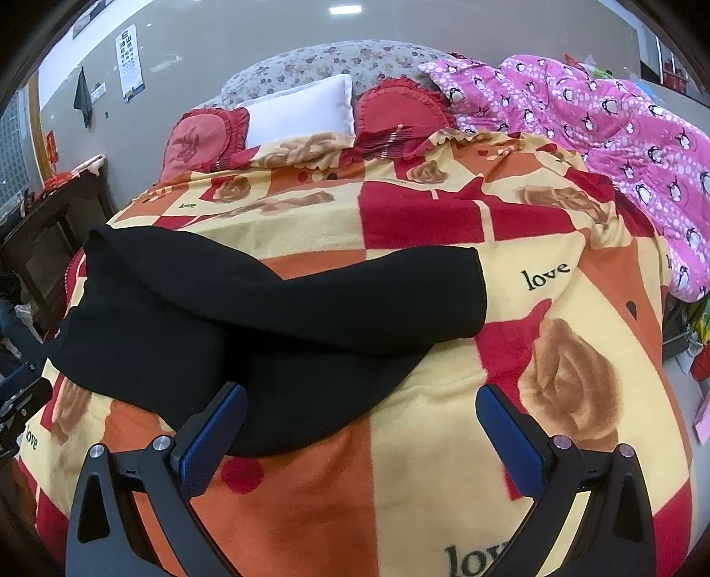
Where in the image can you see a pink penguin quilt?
(613, 129)

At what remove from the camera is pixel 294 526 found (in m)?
0.114

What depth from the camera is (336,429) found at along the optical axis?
149 mm

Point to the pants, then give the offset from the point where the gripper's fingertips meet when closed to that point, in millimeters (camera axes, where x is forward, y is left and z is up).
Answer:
[275,320], offset (23, 50, 28)

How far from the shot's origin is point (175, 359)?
0.501 feet

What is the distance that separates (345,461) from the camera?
0.469 feet

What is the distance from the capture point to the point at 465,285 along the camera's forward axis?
0.611 ft

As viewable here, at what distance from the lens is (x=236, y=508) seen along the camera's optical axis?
0.390 ft

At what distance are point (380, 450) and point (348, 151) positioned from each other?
0.695 meters

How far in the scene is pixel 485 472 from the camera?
0.129 meters

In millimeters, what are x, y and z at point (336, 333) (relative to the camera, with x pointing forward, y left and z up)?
(159, 14, -17)

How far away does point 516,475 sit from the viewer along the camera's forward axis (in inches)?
2.63

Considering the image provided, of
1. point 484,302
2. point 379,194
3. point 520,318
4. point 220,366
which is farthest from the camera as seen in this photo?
point 379,194

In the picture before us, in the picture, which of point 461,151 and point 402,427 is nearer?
point 402,427

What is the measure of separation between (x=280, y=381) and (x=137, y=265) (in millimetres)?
204

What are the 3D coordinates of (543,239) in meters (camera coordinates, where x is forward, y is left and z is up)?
(0.249, -0.206, 0.073)

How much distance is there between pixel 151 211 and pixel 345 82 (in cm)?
67.1

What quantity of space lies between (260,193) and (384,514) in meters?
0.719

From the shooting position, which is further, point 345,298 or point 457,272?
point 457,272
